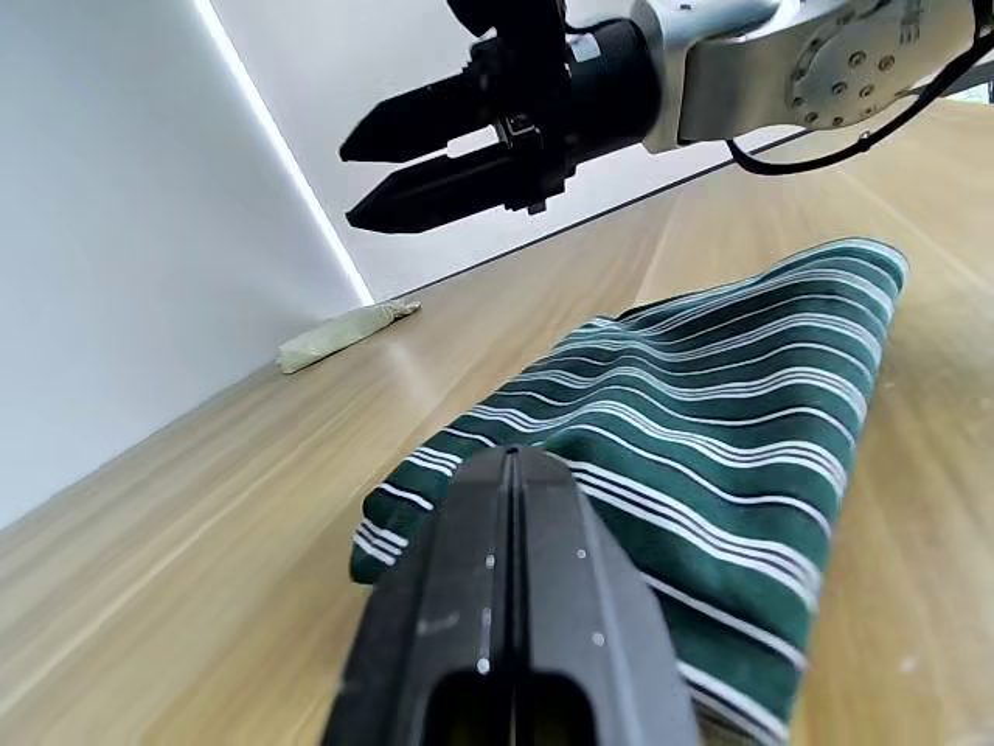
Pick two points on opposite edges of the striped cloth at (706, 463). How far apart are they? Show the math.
Real span ≈ 13.4 cm
Edges: (478, 405), (840, 498)
Span in pixels = √((840 − 478)² + (498 − 405)²) = 374 px
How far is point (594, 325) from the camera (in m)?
0.263
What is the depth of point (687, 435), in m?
0.137
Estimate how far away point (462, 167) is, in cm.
22.2
